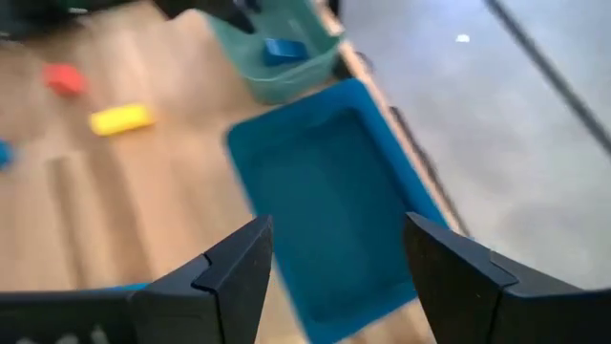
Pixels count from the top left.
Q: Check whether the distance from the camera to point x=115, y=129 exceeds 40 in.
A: no
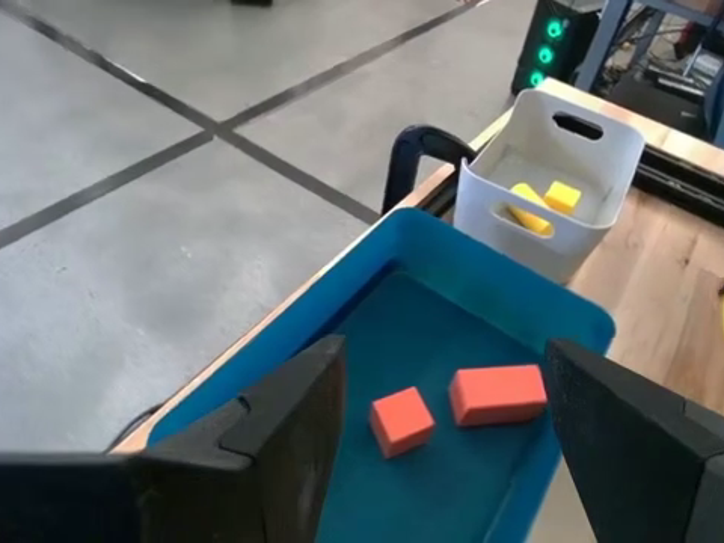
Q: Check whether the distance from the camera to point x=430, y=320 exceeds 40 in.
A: no
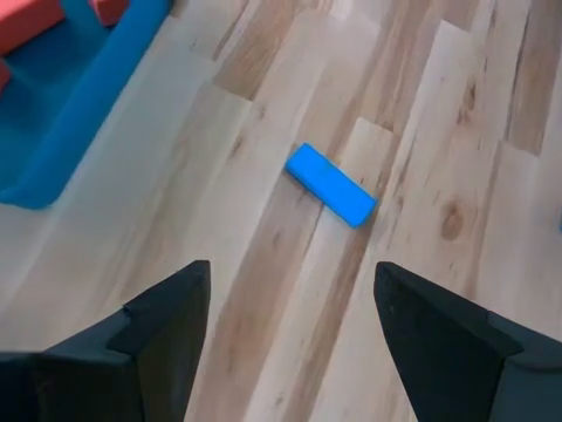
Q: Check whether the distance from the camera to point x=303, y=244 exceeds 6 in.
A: yes
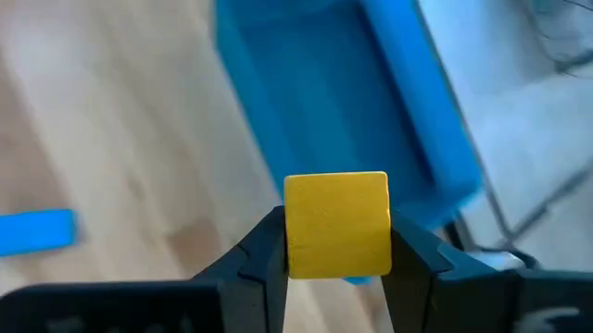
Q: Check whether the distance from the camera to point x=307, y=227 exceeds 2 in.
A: yes
